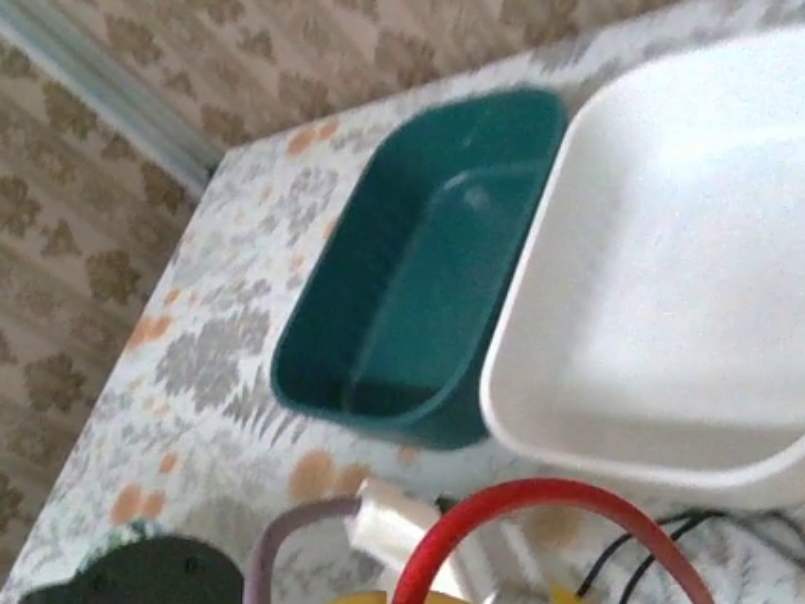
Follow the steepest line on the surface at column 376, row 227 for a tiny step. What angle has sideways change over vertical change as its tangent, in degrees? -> 6°
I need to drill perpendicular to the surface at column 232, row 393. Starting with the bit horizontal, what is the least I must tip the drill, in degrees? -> 90°
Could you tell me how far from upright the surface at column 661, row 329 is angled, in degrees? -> 89°
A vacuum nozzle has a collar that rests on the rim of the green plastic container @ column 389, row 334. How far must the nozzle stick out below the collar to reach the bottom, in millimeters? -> 63 mm
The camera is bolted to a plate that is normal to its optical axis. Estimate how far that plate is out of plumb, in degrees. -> 38°
